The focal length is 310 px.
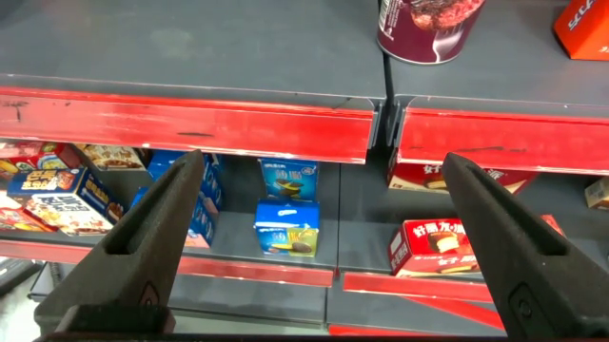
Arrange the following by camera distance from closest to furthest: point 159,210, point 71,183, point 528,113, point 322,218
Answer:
1. point 159,210
2. point 528,113
3. point 71,183
4. point 322,218

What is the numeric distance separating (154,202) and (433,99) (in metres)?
0.185

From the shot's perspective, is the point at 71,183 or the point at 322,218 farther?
the point at 322,218

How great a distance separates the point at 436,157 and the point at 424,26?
0.297 ft

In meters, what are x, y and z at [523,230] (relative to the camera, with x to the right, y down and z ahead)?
(0.061, 0.016, 0.085)

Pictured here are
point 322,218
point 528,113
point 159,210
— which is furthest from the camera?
point 322,218

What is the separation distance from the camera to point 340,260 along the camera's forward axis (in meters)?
0.566

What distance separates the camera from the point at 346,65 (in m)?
0.231

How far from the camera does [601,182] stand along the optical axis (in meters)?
0.587

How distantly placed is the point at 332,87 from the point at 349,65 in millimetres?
28

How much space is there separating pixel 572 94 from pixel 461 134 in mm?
76

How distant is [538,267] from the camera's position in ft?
0.242

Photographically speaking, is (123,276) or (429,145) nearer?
(123,276)

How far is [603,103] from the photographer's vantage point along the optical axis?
0.202 meters

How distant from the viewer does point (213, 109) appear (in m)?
0.220

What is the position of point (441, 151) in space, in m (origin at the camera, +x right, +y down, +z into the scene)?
(0.099, -0.014, 0.223)

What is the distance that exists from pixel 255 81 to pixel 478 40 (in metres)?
0.176

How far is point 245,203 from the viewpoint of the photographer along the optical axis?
2.055 feet

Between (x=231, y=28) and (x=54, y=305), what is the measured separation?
0.800ft

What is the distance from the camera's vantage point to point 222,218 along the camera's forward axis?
0.610 meters

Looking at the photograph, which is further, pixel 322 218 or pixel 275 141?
pixel 322 218

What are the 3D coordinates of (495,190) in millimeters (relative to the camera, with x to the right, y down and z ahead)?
(61, 6, 97)

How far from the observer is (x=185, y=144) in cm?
24.0
